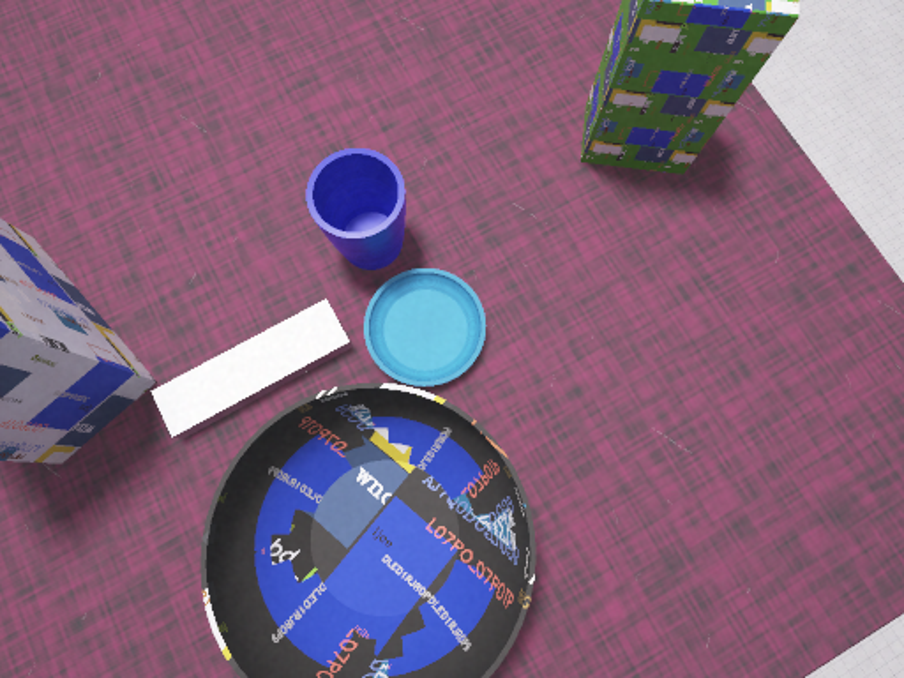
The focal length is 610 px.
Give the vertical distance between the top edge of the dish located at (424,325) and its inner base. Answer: 0.010 m
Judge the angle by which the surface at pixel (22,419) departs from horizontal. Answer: 90 deg
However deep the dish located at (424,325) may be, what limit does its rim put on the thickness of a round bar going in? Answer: 0.077 m
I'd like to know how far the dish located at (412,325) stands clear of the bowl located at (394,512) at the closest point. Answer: 0.034 m
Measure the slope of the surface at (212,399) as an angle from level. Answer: 0 deg
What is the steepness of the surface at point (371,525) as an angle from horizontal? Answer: 0 deg
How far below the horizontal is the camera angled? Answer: 77 deg
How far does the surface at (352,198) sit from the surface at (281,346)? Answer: 0.114 m
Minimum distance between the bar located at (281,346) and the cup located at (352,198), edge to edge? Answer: 0.032 m
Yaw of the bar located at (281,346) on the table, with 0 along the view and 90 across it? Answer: 61 deg
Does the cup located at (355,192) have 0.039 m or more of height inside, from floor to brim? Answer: yes
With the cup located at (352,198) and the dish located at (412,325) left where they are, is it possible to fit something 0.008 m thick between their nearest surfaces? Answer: yes
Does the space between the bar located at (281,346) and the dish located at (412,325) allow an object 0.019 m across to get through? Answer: no
